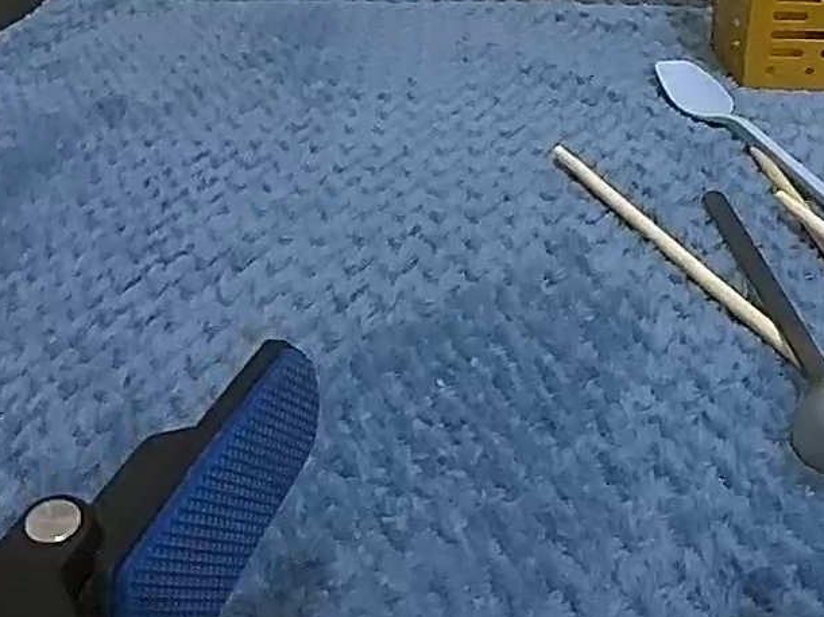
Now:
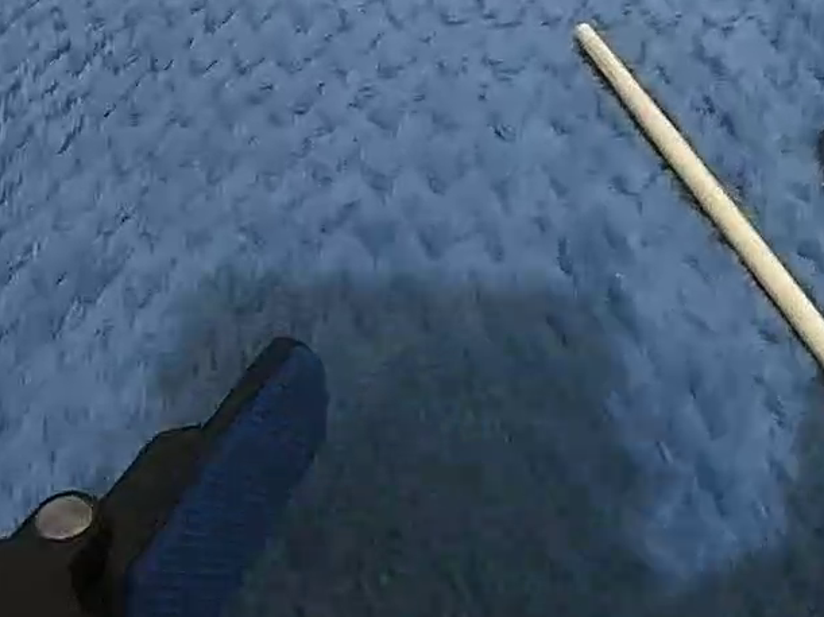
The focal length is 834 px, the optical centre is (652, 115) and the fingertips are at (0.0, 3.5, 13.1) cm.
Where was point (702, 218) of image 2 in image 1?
[630, 231]
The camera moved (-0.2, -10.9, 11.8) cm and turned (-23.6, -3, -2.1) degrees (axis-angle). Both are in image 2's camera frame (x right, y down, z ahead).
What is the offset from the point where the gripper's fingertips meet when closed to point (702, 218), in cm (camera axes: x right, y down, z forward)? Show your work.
Match in image 1: (630, 231)
Lens distortion: small
Corrected for the turn = (630, 231) rotated by (23.6, 3, 2.1) degrees = (676, -119)
Shift in y = -119 - 218 = -337 px
Pixels from centre = -119 - 115 = -234 px
Depth = (focal length * move down - pixels from centre * move ahead) / shift = (834 * (-10.9) - (-234) * 11.8) / (-337) = (-9090.6 - (-2761.2)) / (-337) = -6329.4 / (-337) = 18.8 cm
Right of the camera = (x - centre x) * depth / focal length = (702 - 652) * 18.8 / 834 = 1.1 cm
Down from the camera = (y - centre y) * depth / focal length = (218 - 115) * 18.8 / 834 = 2.3 cm
From the fingertips = (right, down, depth) - fingertips = (1.1, 2.3, 18.8) - (0.0, 3.5, 13.1) = (1.1, -1.2, 5.7) cm
Would closing now pinch that exact spot? no
